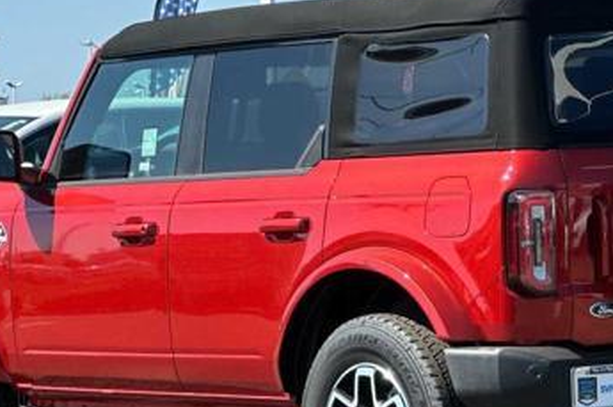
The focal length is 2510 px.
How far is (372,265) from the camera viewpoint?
8.25 meters

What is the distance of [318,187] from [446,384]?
96cm

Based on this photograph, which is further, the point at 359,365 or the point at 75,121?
the point at 75,121

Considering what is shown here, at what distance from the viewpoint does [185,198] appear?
911 cm

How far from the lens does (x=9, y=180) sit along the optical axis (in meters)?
9.89

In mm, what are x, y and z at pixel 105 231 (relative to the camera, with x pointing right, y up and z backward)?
(-751, -106, -9423)

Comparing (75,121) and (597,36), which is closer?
(597,36)

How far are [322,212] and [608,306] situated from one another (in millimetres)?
1100

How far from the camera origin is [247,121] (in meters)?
9.07

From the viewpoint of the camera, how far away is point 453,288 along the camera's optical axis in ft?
26.3

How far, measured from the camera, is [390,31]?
858 centimetres

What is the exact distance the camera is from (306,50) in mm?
8904

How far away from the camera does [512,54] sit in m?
8.09

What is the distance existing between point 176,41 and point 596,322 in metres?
2.31

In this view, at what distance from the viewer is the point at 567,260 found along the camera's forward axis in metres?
7.92

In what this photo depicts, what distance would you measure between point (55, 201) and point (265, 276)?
1344 millimetres

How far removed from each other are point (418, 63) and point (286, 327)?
1.02 meters

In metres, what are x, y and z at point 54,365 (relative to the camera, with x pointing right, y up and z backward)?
(-0.97, -0.62, -9.73)

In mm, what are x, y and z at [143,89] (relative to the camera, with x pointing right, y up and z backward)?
(-628, 437, -9686)

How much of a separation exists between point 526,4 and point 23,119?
8571mm
